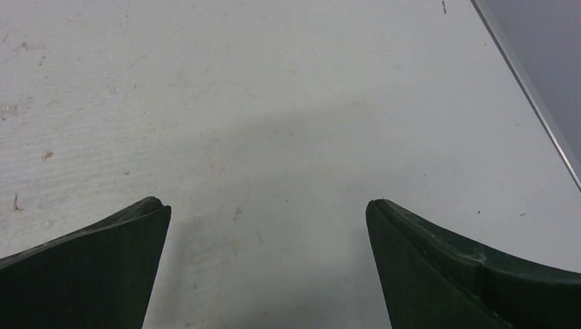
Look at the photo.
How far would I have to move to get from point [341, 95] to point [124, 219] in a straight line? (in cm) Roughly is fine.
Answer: distance from point [341, 95] to point [124, 219] is roughly 16 cm
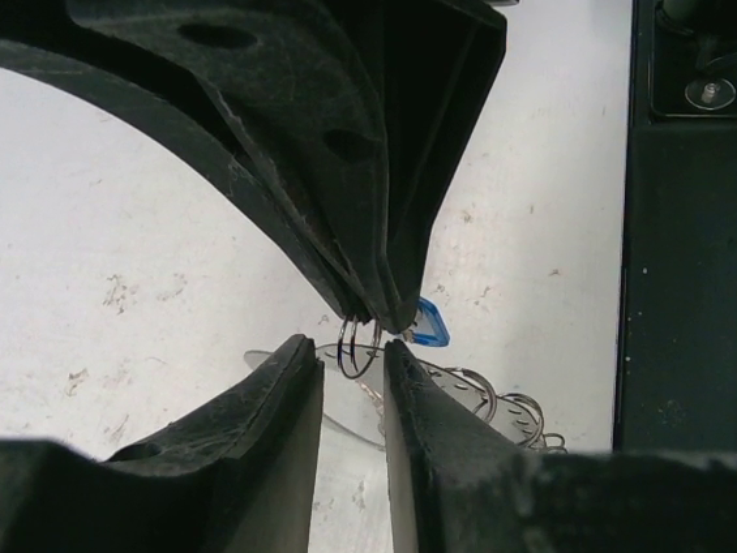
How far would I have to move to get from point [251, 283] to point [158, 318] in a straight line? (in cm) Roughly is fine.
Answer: distance from point [251, 283] to point [158, 318] is roughly 7 cm
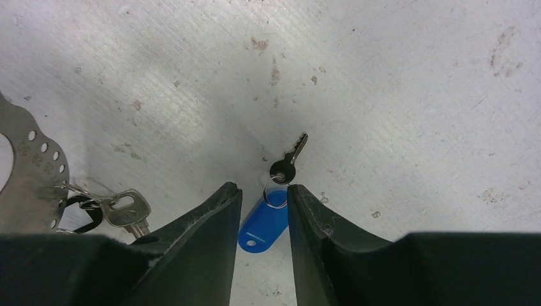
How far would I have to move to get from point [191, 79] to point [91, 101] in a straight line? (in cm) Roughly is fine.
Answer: distance from point [191, 79] to point [91, 101] is roughly 5 cm
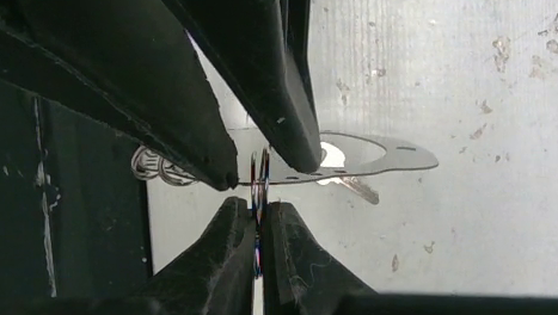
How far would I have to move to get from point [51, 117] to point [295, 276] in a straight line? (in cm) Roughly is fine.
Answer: distance from point [51, 117] to point [295, 276] is roughly 29 cm
